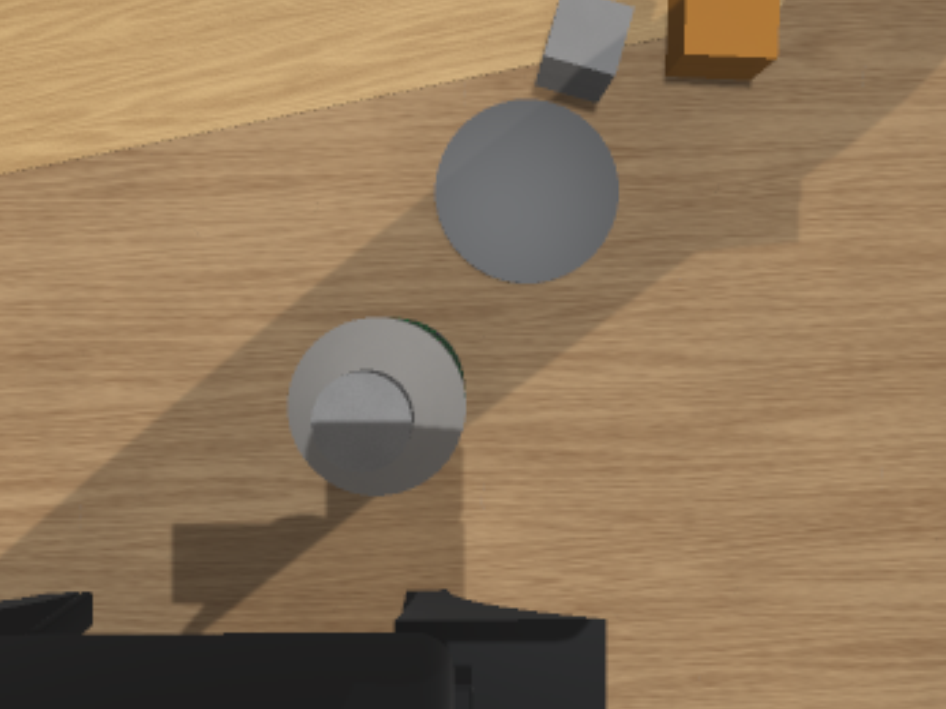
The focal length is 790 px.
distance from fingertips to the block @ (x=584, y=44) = 26.8 cm
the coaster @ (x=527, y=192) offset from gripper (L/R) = Right 7.0 cm
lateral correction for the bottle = Right 1.5 cm
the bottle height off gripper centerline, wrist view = Up 2.8 cm
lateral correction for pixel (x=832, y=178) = Right 21.6 cm
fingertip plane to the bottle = 8.5 cm
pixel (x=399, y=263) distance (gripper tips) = 24.2 cm
